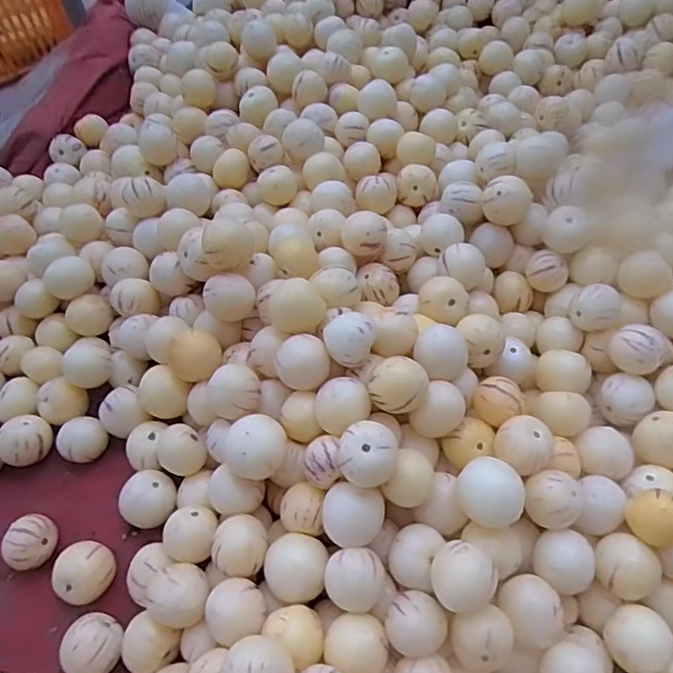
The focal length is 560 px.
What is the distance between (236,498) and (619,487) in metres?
0.334

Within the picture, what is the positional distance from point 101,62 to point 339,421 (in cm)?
73.7

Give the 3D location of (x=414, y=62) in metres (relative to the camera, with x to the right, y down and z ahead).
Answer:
(0.118, -0.412, 0.838)

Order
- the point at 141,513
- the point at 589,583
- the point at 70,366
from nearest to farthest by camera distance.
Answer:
1. the point at 589,583
2. the point at 141,513
3. the point at 70,366

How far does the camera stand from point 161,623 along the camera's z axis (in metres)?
0.449

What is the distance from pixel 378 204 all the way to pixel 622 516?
412 millimetres

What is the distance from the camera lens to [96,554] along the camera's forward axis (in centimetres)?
49.6

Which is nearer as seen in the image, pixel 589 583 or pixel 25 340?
pixel 589 583

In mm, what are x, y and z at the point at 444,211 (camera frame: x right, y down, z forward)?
(123, -143, 637)

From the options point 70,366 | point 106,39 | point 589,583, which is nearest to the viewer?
point 589,583

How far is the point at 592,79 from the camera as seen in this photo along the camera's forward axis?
886 mm

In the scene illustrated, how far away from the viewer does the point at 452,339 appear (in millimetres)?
497

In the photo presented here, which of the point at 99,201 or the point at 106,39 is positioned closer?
the point at 99,201

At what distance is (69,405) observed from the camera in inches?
23.41

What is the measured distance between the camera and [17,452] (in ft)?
1.797

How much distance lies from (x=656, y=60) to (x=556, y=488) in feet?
2.468

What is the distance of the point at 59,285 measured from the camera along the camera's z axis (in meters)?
0.619

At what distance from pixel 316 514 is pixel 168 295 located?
0.302 metres

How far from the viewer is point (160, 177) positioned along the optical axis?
73.2cm

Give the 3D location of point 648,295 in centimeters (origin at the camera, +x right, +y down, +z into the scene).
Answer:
(32.5, -4.2, 58.1)

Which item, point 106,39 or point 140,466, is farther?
point 106,39

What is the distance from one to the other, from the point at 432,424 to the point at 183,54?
0.688 meters

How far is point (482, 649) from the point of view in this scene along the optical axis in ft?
1.339
